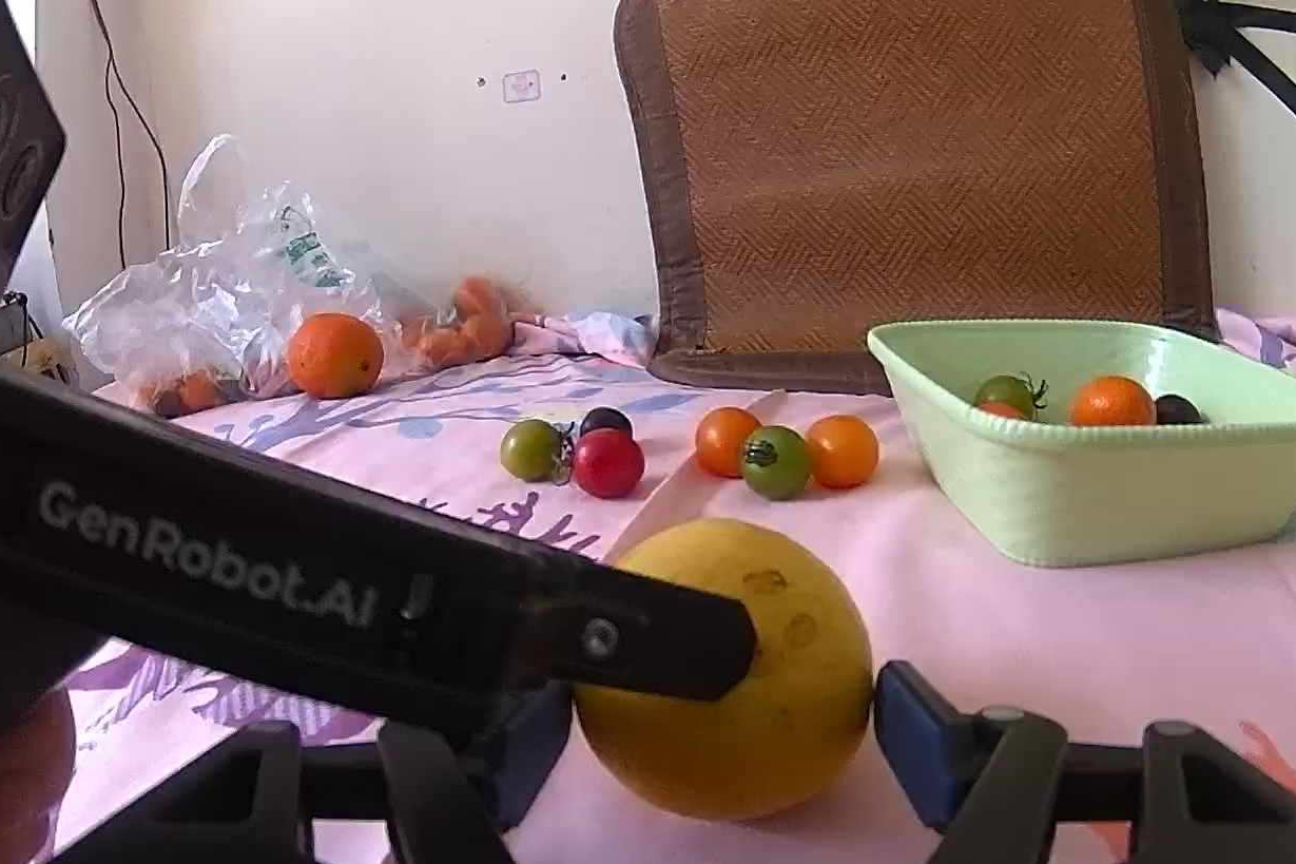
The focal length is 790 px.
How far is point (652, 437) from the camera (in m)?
0.391
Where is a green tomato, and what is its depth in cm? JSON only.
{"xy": [775, 455], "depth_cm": 29.8}
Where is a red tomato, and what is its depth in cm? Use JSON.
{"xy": [605, 459], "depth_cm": 31.4}
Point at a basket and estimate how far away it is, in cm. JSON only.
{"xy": [1050, 493], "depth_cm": 22.8}
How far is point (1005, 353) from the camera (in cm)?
36.9
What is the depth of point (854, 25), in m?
0.448
